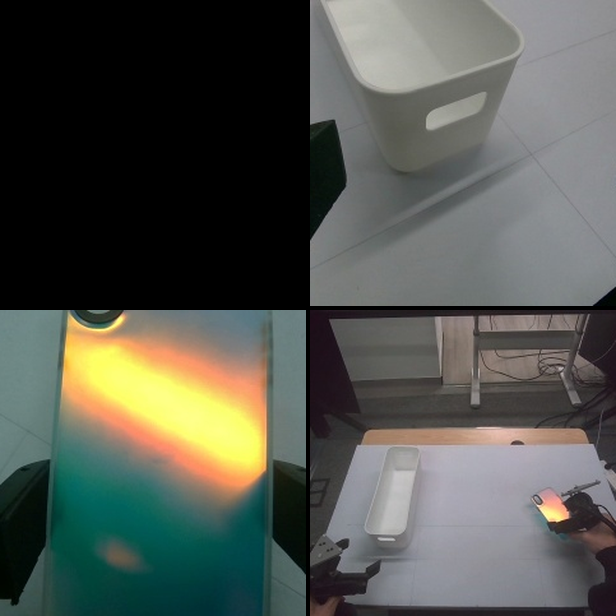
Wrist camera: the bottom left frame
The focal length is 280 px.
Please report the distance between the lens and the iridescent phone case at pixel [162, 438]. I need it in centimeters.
about 8.4 cm
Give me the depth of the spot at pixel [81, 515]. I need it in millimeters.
about 82 mm
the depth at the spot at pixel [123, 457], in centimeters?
about 8.4 cm
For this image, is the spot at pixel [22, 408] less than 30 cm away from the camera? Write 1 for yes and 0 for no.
1
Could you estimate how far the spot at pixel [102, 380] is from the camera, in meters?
about 0.084 m
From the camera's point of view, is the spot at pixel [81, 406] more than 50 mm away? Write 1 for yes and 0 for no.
1
